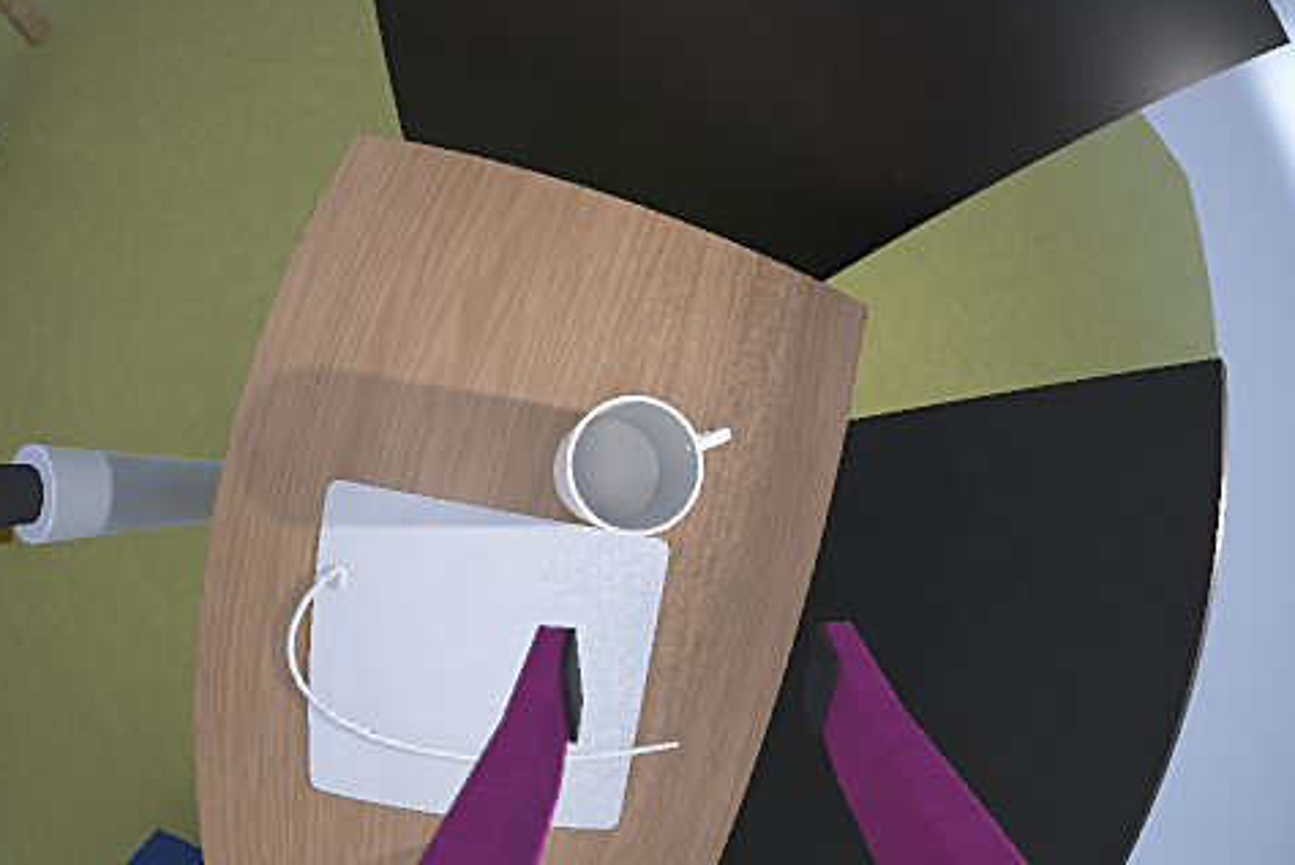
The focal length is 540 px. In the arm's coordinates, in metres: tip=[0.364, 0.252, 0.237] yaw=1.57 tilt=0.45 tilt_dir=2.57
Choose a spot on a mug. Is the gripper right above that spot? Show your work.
Mug: pixel (633, 465)
Spot straight below the gripper: (565, 541)
Error right in the image: about 0.053 m
Error up in the image: about 0.057 m
Image right, in the arm's axes = (cos(yaw), sin(yaw)) = (cos(1.57), sin(1.57)) = (0.001, 1.000)
Image up, in the arm's axes = (-sin(yaw), cos(yaw)) = (-1.000, 0.001)
Move = error right * image right + error up * image up = 0.053 * (0.001, 1.000) + 0.057 * (-1.000, 0.001) = (-0.057, 0.053) m
Goal = tip + move = (0.364, 0.252) + (-0.057, 0.053) = (0.307, 0.305) m
Length of the move = sqrt((-0.057)^2 + 0.053^2) = 0.078 m
Lined up (within 0.02 m)? 0.078 >= 0.02, so no
